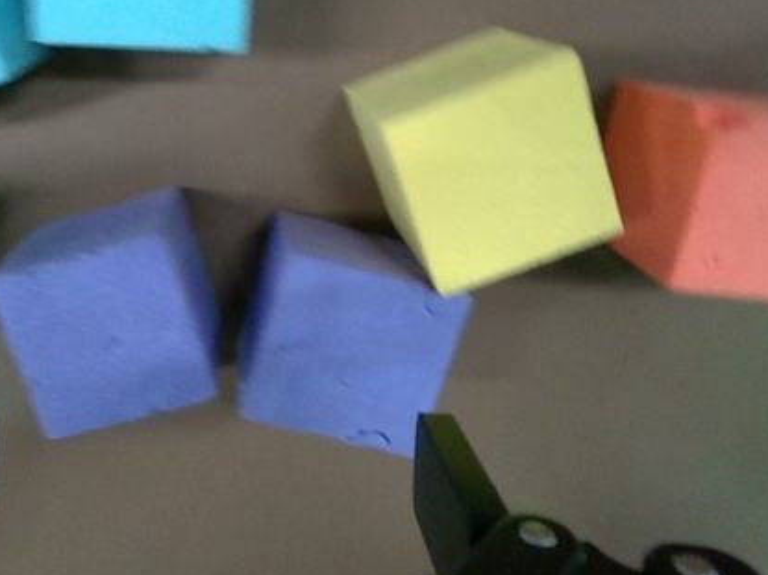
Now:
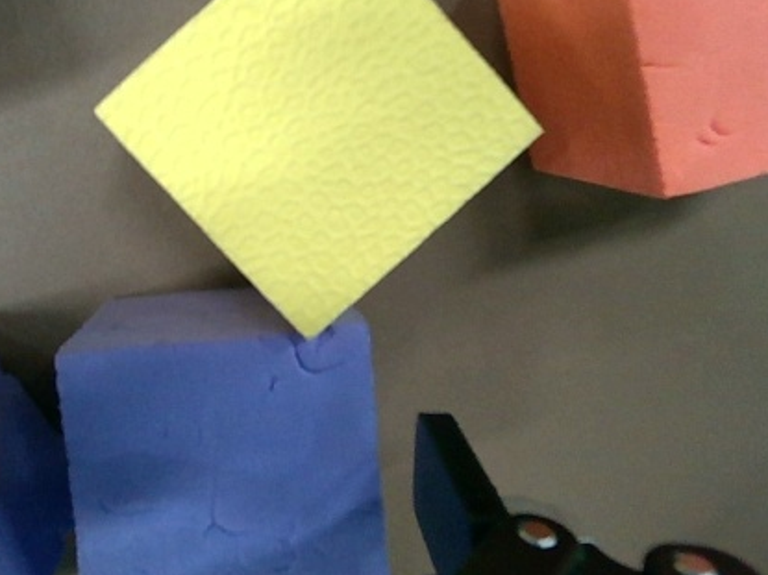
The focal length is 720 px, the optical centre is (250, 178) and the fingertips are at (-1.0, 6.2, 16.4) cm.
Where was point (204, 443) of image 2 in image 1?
[354, 331]
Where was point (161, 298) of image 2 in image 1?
[320, 223]
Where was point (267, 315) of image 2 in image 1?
[406, 265]
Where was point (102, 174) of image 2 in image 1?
[308, 130]
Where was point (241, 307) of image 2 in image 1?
[380, 251]
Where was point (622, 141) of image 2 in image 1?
[658, 244]
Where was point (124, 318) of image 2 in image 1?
[308, 233]
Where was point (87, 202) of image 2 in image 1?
[290, 143]
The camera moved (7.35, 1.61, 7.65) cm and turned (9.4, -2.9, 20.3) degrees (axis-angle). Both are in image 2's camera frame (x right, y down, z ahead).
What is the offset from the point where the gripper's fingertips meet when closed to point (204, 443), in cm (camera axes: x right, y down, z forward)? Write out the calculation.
Match in image 1: (354, 331)
Lens distortion: small
Corrected for the turn = (354, 331) rotated by (-9.4, 2.9, -20.3) degrees = (467, 404)
Parallax in x = 467 - 204 = 263 px
Pixels from centre = 467 - 250 = 217 px
Depth = (focal length · move right - pixels from centre · move ahead) / parallax = (720 · 7.35 - 217 · 7.65) / 263 = (5292 - 1660.05) / 263 = 3631.95 / 263 = 13.8 cm
Right of the camera = (x - centre x) · depth / focal length = (204 - 250) · 13.8 / 720 = -0.9 cm
Down from the camera = (y - centre y) · depth / focal length = (443 - 178) · 13.8 / 720 = 5.1 cm
Offset = (right, down, depth) - fingertips = (-0.9, 5.1, 13.8) - (-1.0, 6.2, 16.4) = (0.1, -1.1, -2.6) cm
Between the fingers? maybe
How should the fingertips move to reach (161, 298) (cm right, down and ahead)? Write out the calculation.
Match in image 1: (320, 223)
Lens distortion: small
Corrected for the turn = (320, 223) rotated by (-9.4, 2.9, -20.3) degrees = (391, 307)
Parallax in x = 391 - 161 = 230 px
Pixels from centre = 391 - 250 = 141 px
Depth = (focal length · move right - pixels from centre · move ahead) / parallax = (720 · 7.35 - 141 · 7.65) / 230 = (5292 - 1078.65) / 230 = 4213.35 / 230 = 18.3 cm
Right of the camera = (x - centre x) · depth / focal length = (161 - 250) · 18.3 / 720 = -2.3 cm
Down from the camera = (y - centre y) · depth / focal length = (298 - 178) · 18.3 / 720 = 3.0 cm
Offset = (right, down, depth) - fingertips = (-2.3, 3.0, 18.3) - (-1.0, 6.2, 16.4) = (-1.3, -3.2, 1.9) cm
Between the fingers? no
